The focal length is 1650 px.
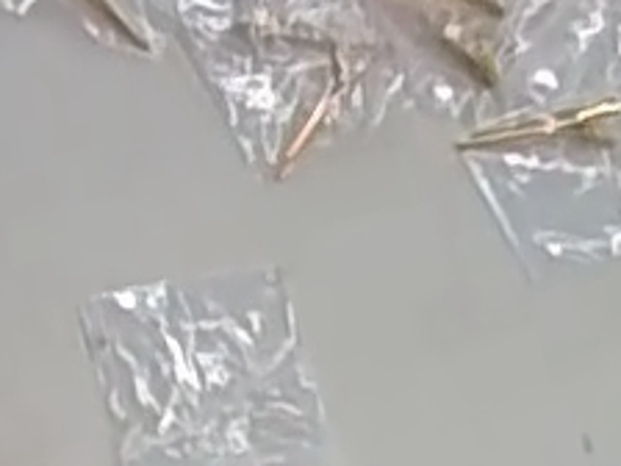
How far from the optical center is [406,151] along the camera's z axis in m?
0.436

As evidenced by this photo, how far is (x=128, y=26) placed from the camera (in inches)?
17.78

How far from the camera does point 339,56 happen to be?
0.445 m

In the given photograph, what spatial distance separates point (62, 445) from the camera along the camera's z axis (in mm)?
380

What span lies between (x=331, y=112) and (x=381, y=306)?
0.058 meters

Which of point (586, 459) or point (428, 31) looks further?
point (428, 31)

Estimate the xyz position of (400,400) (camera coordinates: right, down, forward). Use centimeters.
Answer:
(2.2, 4.0, 39.4)

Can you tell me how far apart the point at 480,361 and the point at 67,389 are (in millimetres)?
100

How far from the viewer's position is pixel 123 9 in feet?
1.488

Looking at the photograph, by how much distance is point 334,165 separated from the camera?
1.418ft

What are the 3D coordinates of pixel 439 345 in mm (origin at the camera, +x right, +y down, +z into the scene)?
(32, 28, 404)

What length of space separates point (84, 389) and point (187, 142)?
0.077m

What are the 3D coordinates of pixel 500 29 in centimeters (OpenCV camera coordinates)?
(5.1, -5.5, 44.9)

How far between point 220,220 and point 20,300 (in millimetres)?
55

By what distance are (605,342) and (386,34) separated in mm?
106

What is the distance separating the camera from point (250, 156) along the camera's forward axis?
0.430m

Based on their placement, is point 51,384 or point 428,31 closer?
point 51,384

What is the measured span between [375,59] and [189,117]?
5.3 centimetres

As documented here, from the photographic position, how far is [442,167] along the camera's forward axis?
434 millimetres

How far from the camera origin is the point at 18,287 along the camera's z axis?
0.402 metres

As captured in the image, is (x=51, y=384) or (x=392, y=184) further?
(x=392, y=184)
